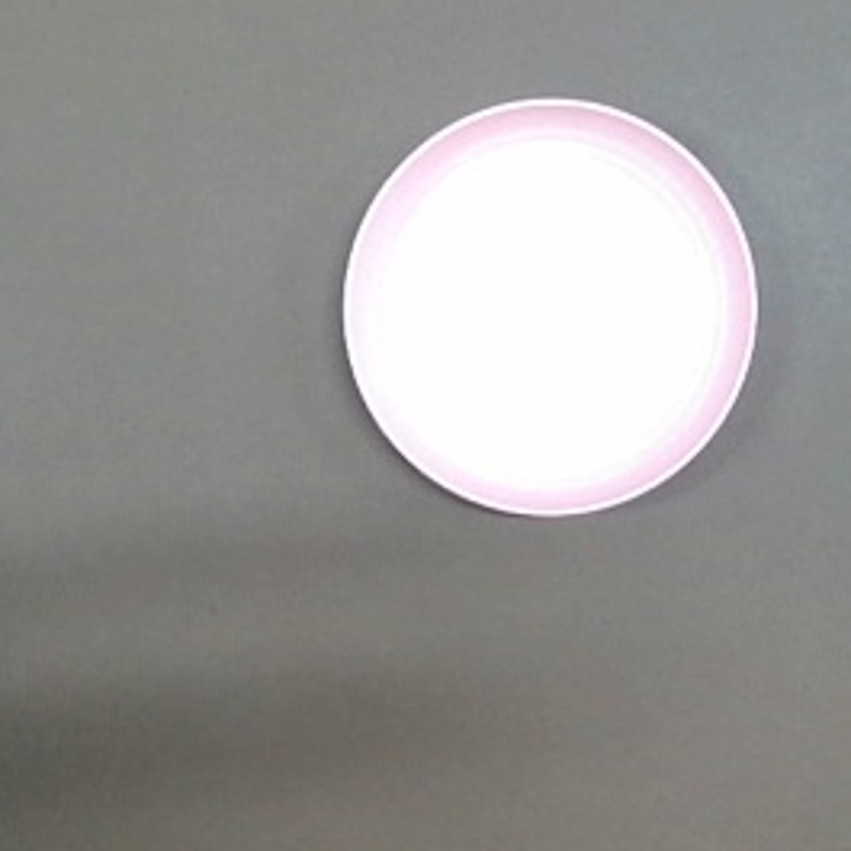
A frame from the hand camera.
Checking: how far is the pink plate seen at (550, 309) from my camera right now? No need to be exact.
0.60 m
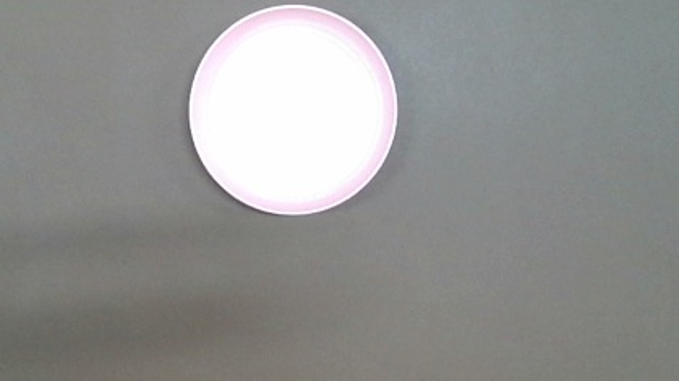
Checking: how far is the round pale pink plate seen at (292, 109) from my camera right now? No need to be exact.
0.60 m
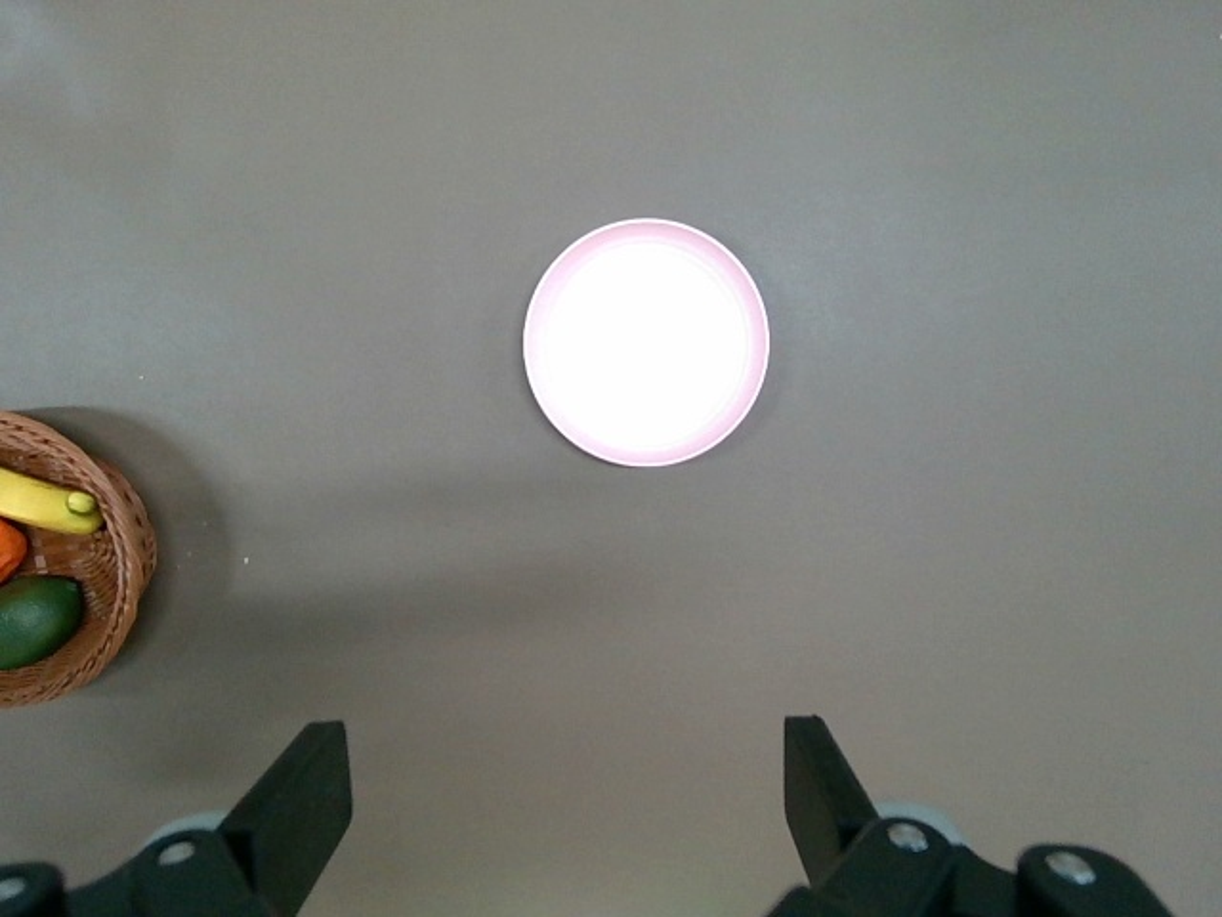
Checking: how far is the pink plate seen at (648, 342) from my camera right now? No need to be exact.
0.60 m
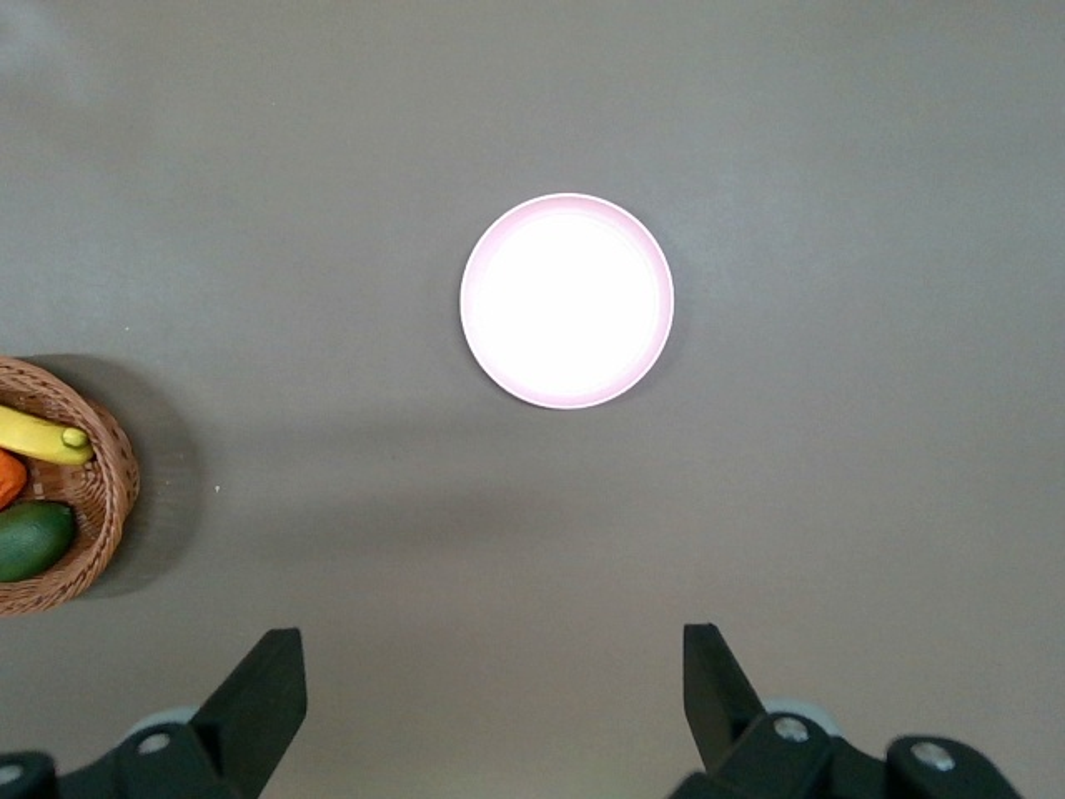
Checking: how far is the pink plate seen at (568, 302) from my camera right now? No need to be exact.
0.60 m
